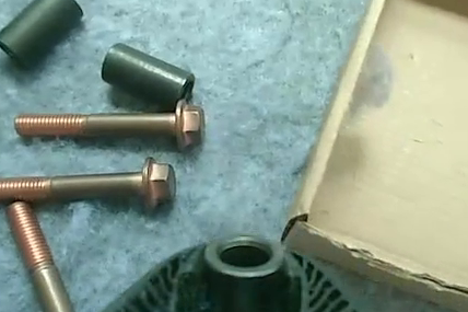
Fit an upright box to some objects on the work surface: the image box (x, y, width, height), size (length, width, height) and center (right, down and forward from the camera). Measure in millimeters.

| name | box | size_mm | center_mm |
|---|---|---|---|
| copper flange bolt | [14, 101, 192, 49] | [74, 15, 15] | [-49, -12, 200] |

